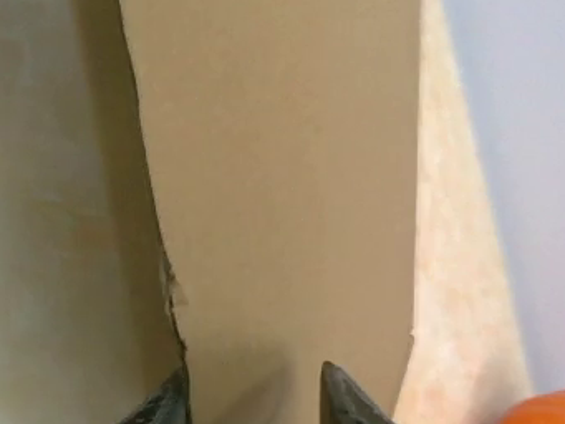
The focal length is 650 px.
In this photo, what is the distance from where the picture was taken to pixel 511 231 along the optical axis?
754mm

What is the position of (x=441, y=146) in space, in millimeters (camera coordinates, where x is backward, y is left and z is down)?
(-634, -152, -61)

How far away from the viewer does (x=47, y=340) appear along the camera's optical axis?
0.25m

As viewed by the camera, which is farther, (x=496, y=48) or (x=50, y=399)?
(x=496, y=48)

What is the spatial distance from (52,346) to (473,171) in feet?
1.80

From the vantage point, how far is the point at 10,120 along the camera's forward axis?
251mm

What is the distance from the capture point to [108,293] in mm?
275

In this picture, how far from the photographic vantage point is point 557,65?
66.9 centimetres

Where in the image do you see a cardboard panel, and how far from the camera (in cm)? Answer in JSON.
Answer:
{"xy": [275, 136], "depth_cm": 17.5}

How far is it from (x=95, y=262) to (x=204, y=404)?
0.15 m

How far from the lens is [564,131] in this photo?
2.260 feet

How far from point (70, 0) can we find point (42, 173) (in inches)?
3.08

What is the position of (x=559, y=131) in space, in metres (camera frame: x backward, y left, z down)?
(-0.690, -0.288, -0.082)

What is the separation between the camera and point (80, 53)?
11.20 inches

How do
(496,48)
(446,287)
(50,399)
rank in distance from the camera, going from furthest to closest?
1. (496,48)
2. (446,287)
3. (50,399)

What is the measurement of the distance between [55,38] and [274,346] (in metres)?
0.17

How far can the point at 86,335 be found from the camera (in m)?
0.26

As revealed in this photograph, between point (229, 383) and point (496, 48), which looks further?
point (496, 48)
